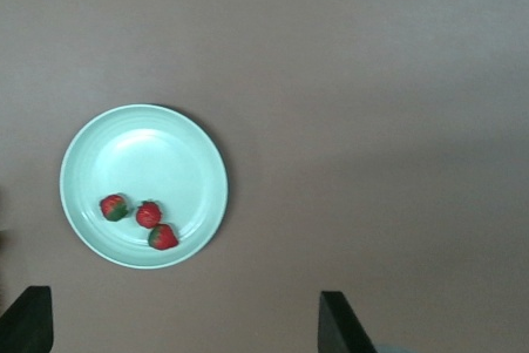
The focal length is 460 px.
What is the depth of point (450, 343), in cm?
56.5
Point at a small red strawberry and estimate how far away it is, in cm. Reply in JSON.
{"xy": [113, 206], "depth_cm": 53.5}
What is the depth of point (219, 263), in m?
0.568
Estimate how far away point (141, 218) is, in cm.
53.7
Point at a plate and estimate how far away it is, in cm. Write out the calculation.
Position in the image: (144, 151)
Edges: (60, 186), (226, 186)
Size in the image = 226 - 60 = 166 px
Real size ≈ 19.9 cm
Distance from the camera = focal length · real size / size in the image = 460 · 19.9 / 166 = 55.1 cm
